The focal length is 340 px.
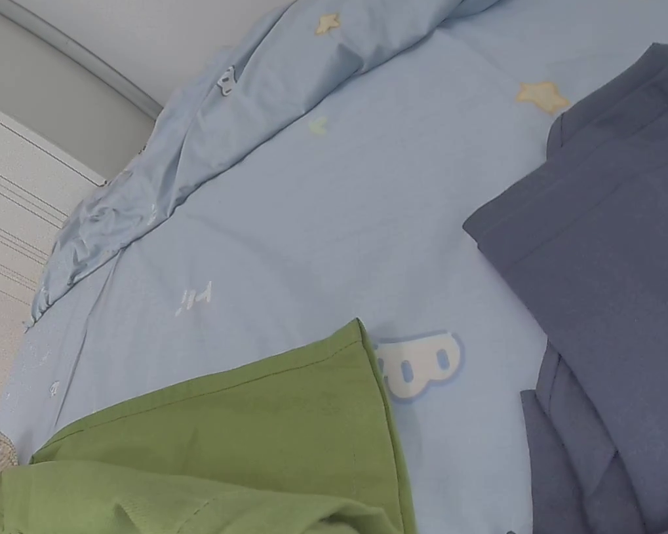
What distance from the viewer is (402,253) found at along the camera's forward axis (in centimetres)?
21.7

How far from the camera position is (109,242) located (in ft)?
1.944

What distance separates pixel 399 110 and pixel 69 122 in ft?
4.317

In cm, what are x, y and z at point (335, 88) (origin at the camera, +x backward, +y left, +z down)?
(-40.8, -1.1, -21.2)

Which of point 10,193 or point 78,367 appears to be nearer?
point 78,367

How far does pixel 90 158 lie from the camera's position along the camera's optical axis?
3.481 feet

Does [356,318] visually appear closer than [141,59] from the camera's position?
Yes

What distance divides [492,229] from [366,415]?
114 mm

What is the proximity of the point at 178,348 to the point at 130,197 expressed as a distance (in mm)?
405

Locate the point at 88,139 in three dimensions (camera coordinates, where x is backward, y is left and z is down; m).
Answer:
(-1.082, 0.876, -0.552)

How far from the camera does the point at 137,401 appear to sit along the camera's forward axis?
251 mm

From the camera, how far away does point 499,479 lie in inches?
4.74

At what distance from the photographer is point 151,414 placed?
0.761 ft

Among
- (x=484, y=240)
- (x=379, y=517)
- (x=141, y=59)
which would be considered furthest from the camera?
(x=141, y=59)

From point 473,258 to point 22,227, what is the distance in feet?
6.022

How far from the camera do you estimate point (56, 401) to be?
390mm

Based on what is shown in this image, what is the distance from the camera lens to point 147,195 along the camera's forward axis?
20.58 inches

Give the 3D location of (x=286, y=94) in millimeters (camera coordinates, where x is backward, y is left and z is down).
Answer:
(-416, 47, -214)

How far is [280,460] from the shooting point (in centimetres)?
15.7

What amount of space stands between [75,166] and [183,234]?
100.6cm

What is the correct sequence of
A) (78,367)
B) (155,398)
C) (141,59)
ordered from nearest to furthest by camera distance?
(155,398) < (78,367) < (141,59)

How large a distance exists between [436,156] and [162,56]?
147.9 cm

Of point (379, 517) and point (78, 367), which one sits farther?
point (78, 367)
